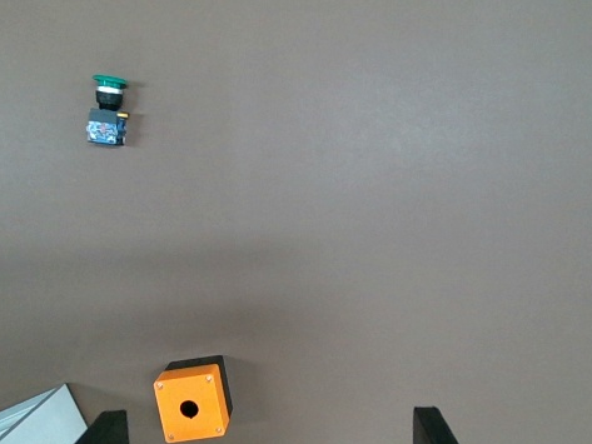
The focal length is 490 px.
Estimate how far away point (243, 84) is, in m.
0.579
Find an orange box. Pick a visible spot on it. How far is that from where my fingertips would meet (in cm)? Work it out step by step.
Where the fingertips would meet: at (271, 417), depth: about 16.4 cm
Orange box: at (193, 395), depth: about 56.7 cm
Ahead = object depth - fingertip depth = 56.7 - 16.4 = 40.3 cm
Right of the fingertips: about -11.8 cm
Down from the fingertips: about 12.2 cm
Distance = sqrt(ahead^2 + right^2 + down^2) = sqrt(40.3^2 + (-11.8)^2 + 12.2^2) = 43.7 cm
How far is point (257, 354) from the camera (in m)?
0.624
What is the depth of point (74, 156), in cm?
59.5
